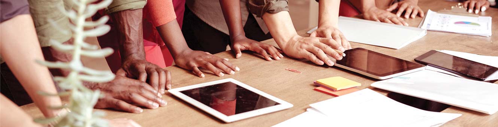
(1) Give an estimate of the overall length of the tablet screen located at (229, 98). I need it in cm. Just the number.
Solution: 22
